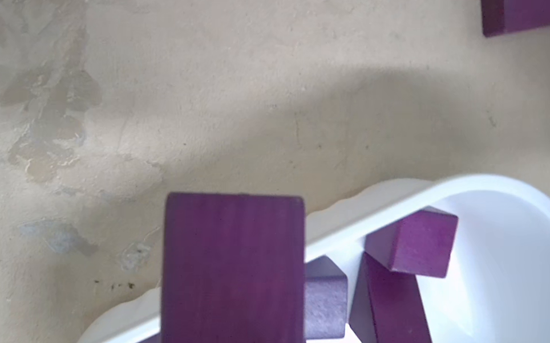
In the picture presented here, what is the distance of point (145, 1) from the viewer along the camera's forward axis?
0.599 feet

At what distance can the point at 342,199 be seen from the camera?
0.215m

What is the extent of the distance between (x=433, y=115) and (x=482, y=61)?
37mm

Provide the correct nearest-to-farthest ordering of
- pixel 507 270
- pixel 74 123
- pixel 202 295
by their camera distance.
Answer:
pixel 202 295
pixel 74 123
pixel 507 270

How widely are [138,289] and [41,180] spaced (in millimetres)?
73

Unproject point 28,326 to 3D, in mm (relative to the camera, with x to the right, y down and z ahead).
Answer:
(-131, 77, 188)

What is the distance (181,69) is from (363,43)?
3.76 inches

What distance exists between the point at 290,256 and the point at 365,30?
0.159 meters

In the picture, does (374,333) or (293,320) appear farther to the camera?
(374,333)

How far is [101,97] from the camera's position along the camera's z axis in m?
0.183

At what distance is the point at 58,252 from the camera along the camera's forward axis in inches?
7.37

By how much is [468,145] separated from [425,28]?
2.53 inches

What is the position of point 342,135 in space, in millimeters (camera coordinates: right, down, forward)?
(34, -18, 210)

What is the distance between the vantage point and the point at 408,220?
0.188 metres

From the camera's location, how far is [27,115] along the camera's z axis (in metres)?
0.177

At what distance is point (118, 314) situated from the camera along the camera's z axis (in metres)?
0.178

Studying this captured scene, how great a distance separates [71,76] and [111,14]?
0.113 feet

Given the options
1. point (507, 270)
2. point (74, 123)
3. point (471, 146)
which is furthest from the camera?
point (471, 146)

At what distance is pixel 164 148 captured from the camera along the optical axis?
192 mm

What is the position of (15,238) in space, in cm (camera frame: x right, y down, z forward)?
(-13.4, 3.2, 18.2)

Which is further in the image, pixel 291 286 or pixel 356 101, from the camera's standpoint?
pixel 356 101

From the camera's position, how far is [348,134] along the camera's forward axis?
0.692ft

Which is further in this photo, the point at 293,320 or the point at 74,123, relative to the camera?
the point at 74,123
